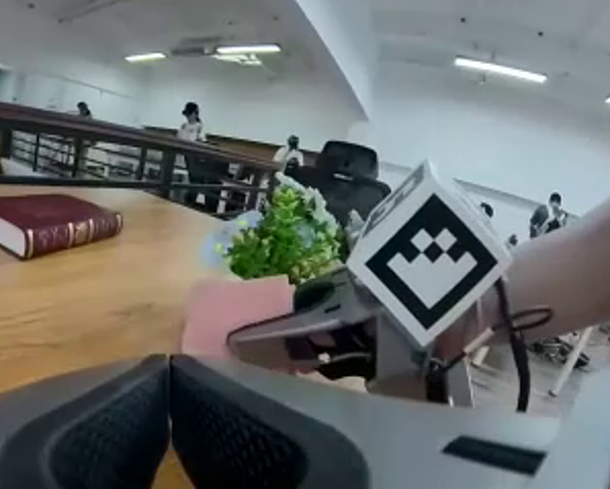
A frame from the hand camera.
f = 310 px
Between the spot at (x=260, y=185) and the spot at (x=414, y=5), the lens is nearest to the spot at (x=260, y=185).
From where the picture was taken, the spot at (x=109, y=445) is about 0.06 meters away.
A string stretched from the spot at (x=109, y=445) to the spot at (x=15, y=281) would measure 0.32 meters.
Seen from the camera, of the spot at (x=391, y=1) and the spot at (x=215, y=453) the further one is the spot at (x=391, y=1).
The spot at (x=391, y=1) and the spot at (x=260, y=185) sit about 3.04 meters from each other.
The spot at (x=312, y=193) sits 0.32 meters from the camera.
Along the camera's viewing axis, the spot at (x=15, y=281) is 0.24 meters out.
